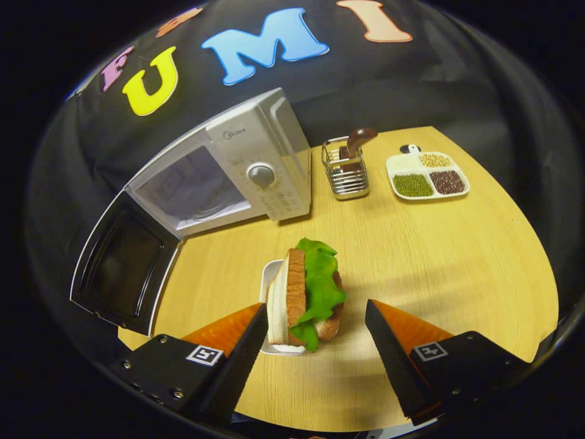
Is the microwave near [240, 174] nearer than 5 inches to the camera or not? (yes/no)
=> no
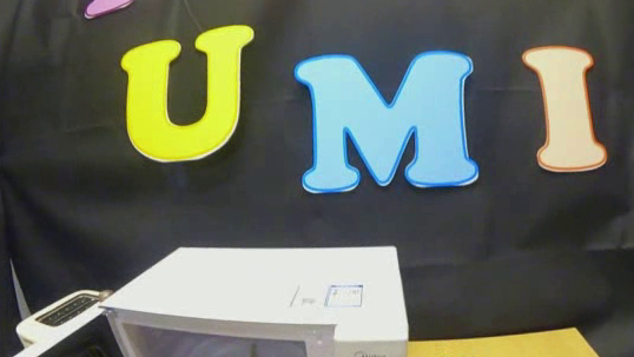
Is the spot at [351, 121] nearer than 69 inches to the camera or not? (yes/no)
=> yes
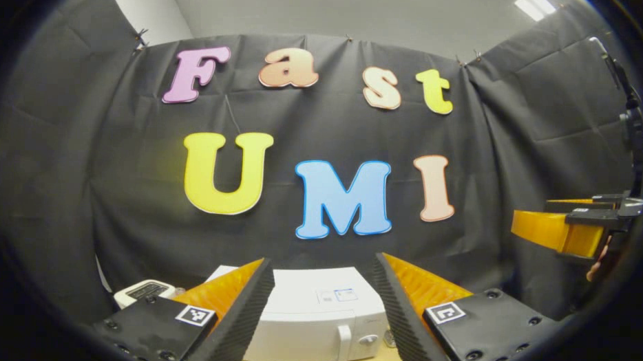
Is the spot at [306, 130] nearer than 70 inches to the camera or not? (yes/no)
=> yes
